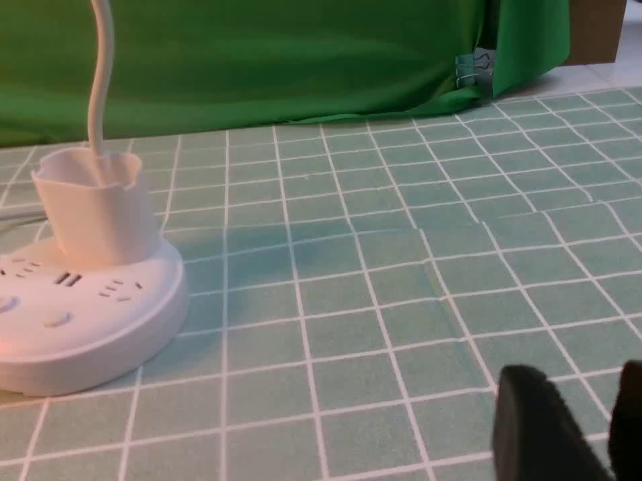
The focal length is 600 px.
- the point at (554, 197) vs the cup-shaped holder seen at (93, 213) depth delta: 11.2 cm.
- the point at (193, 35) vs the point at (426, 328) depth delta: 19.0 cm.
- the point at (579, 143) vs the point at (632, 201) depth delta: 8.2 cm.
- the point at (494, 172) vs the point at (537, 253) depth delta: 9.7 cm.
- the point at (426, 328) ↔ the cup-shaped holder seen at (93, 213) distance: 20.5 cm.
